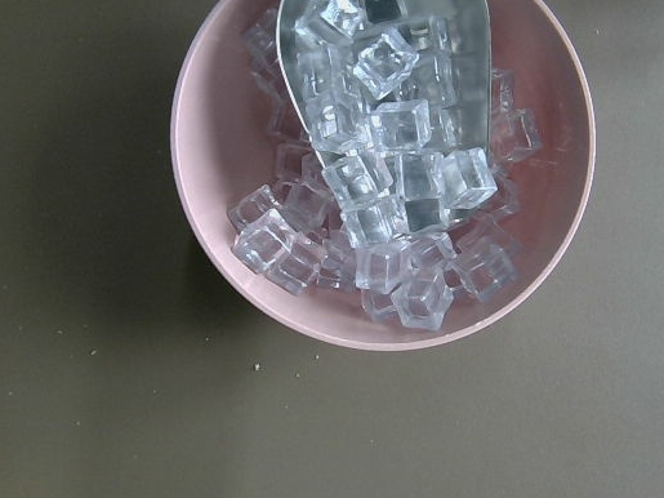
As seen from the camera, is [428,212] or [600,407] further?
[600,407]

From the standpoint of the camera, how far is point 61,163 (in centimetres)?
37.2

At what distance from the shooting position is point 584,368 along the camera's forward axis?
373mm

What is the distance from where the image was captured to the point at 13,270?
0.370m

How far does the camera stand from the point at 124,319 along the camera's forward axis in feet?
1.214

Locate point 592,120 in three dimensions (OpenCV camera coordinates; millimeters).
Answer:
(124, -61, 278)

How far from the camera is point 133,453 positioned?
0.368 meters

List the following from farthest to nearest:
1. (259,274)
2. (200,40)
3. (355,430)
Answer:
(355,430), (259,274), (200,40)

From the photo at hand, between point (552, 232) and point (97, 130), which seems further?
point (97, 130)

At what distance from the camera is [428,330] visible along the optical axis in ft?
0.941

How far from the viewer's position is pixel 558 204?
11.59 inches

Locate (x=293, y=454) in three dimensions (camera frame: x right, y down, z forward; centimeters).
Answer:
(-2.4, 12.7, 36.9)

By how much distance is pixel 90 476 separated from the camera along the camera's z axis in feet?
1.206

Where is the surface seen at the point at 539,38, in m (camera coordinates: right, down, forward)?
(0.103, -0.104, 0.291)

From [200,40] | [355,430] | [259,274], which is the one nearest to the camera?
[200,40]

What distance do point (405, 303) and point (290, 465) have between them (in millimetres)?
145

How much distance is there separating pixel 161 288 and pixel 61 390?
0.280 ft

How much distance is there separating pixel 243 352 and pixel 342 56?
0.188 meters

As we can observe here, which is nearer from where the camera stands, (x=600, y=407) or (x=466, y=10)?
(x=466, y=10)

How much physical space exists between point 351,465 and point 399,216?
171mm

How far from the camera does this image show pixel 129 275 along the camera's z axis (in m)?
0.371

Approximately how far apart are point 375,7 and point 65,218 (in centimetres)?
22.5

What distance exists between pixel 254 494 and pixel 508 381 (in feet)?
0.567
